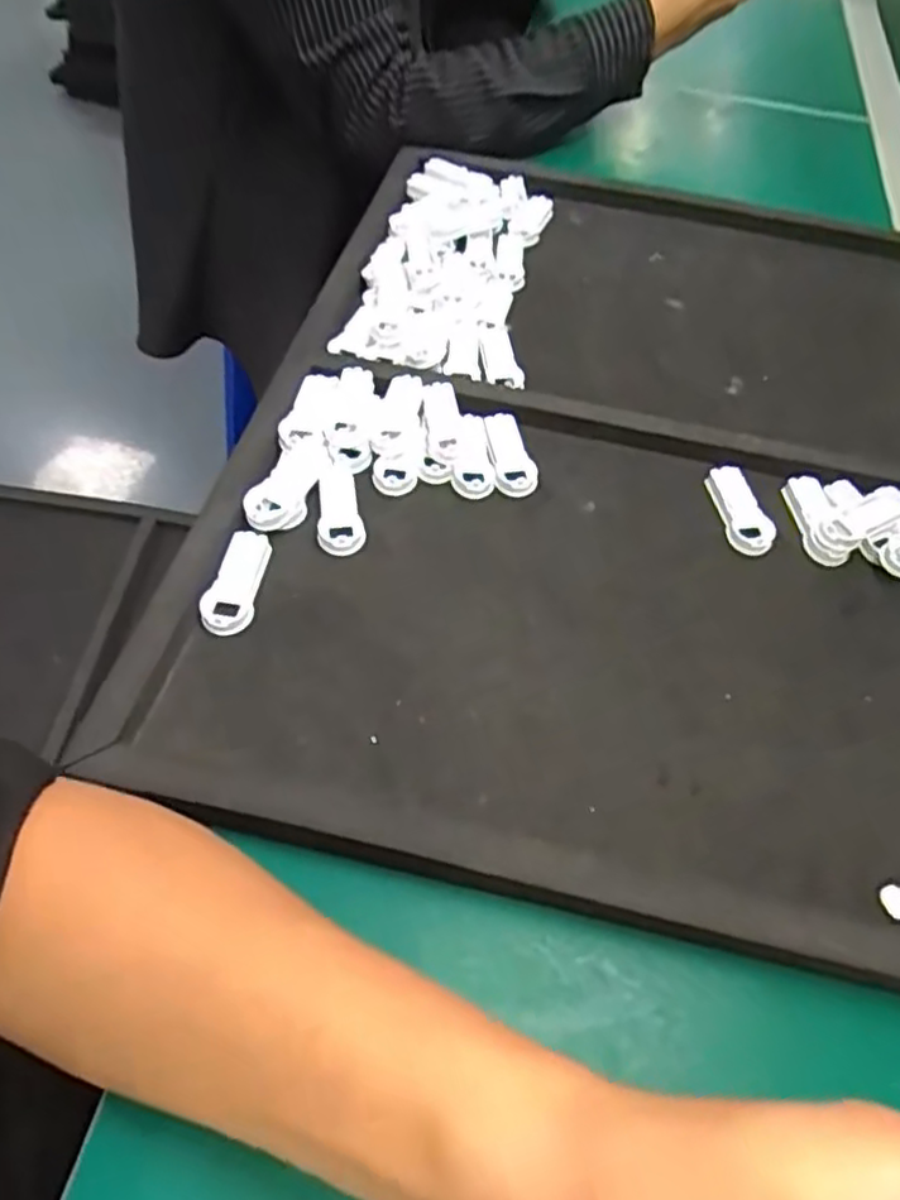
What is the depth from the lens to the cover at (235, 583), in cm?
39.6
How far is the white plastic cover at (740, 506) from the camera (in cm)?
44.6
